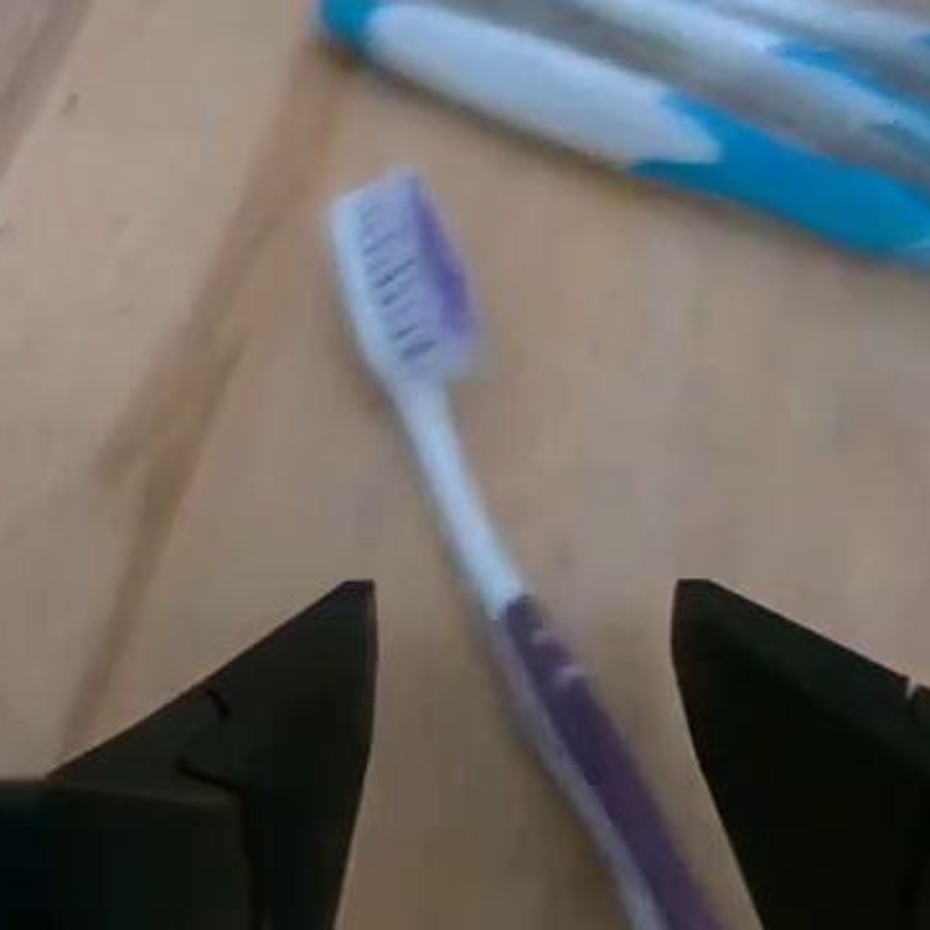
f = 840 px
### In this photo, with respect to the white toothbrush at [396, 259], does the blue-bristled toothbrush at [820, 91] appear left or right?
right

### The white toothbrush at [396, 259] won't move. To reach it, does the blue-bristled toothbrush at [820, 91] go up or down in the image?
down

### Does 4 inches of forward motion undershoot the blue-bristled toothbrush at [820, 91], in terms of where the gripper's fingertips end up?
No

